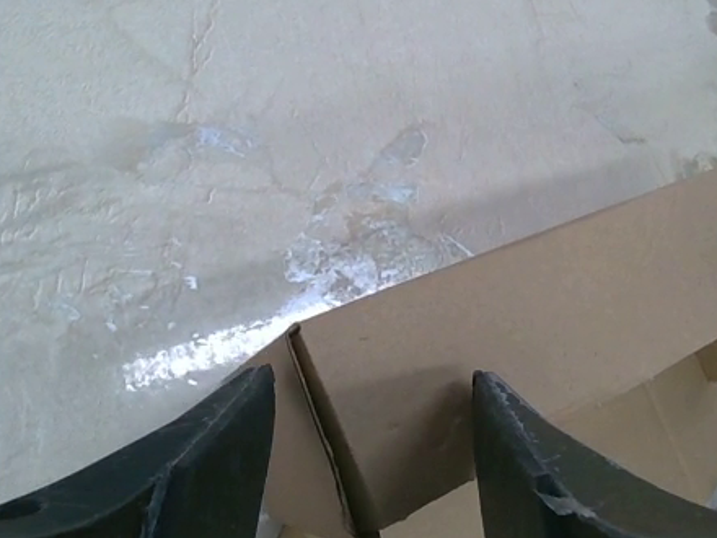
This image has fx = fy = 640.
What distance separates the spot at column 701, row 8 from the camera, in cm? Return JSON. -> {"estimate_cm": 37.1}
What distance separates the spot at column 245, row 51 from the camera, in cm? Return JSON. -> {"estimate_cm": 26.3}
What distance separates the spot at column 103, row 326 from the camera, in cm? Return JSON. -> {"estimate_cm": 22.0}
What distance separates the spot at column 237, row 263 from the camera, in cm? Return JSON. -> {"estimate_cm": 24.0}
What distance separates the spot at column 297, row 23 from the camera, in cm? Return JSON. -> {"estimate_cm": 27.5}
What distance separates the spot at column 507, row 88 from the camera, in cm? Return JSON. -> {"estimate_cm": 30.4}
